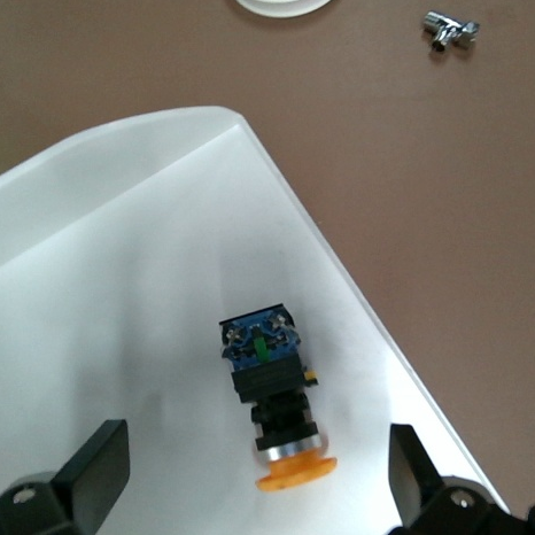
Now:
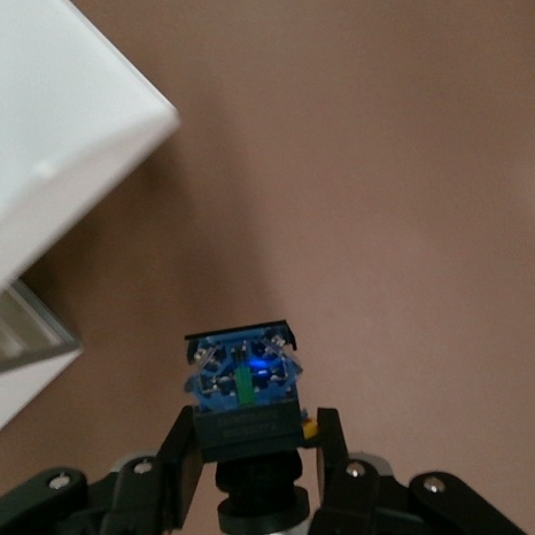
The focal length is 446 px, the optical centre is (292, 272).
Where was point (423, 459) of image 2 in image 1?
out of view
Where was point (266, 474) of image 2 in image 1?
moved
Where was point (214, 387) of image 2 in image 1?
moved
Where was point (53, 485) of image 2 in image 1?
on the gripper
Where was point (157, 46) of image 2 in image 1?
[370, 262]
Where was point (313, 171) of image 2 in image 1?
[522, 436]
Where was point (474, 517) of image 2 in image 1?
on the gripper
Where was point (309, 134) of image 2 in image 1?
[522, 392]
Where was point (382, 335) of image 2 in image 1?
out of view
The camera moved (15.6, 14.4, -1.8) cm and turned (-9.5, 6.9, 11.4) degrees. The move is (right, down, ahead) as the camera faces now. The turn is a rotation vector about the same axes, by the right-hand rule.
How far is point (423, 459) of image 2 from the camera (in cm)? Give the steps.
Match in image 1: out of view, so can't triangulate
Depth by eye ~ 44.9 cm
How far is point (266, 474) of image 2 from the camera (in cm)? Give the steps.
Match in image 1: it moved, so can't triangulate
Depth by eye ~ 13.7 cm
